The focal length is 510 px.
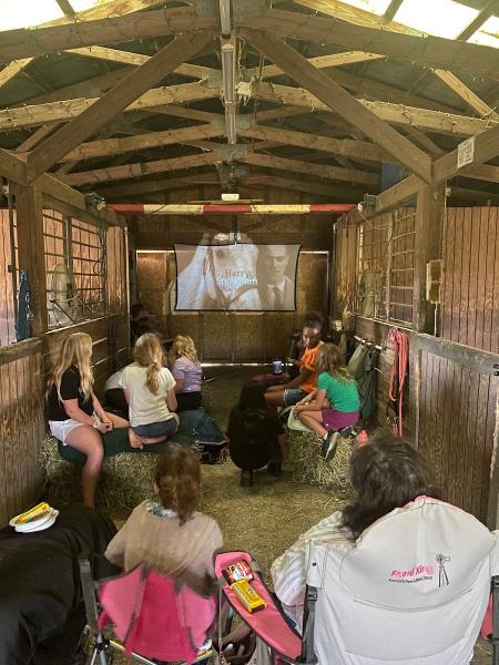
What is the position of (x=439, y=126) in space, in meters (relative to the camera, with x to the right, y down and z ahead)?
(1.45, -1.57, 3.92)

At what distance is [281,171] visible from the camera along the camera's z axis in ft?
26.1

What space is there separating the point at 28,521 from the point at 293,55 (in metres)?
2.85

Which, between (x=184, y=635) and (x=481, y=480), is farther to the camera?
(x=481, y=480)

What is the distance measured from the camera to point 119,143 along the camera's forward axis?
559 centimetres

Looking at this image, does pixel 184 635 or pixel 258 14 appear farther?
pixel 258 14

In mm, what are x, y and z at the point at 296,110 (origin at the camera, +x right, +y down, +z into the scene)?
(451, -2126, 4906)

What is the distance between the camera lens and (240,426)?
3.83 meters

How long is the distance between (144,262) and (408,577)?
7.75 meters

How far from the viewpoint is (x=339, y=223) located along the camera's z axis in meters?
7.39

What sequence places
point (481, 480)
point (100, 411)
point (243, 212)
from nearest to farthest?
point (481, 480), point (100, 411), point (243, 212)

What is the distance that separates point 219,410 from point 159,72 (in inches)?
151

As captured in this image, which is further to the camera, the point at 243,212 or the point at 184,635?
the point at 243,212

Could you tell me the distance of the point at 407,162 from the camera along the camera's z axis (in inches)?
142

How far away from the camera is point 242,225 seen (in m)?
8.30

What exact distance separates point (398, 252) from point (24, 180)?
3.44 metres

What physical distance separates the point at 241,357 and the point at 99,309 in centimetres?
305

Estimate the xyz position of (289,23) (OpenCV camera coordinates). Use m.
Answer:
(0.22, -1.65, 2.75)

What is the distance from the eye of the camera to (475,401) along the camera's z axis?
2.69 metres

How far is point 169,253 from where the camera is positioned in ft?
27.6

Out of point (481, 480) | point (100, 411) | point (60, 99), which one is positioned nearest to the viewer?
point (481, 480)

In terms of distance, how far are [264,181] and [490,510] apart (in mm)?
6183

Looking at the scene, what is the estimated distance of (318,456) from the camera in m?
3.84
